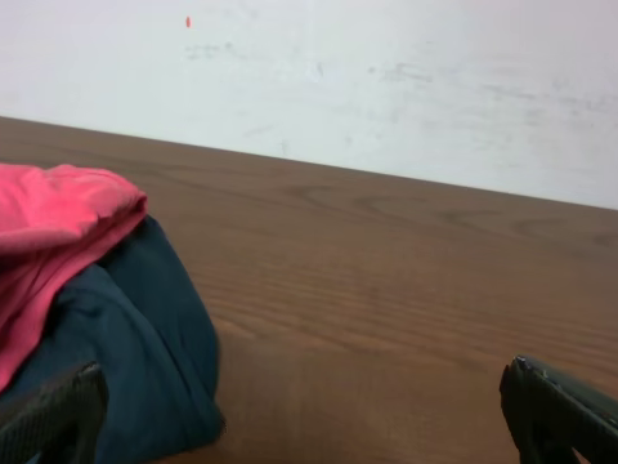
Q1. How far must I translate sideways so my jaws align with the pink cloth @ x=9, y=240?
a: 14.7 centimetres left b: 14.7 centimetres right
A1. a

Q2. How far does the hand need to go straight ahead to be even with the pink cloth @ x=9, y=240?
a: 19.5 centimetres b: 11.3 centimetres c: 33.8 centimetres d: 6.5 centimetres
A2. b

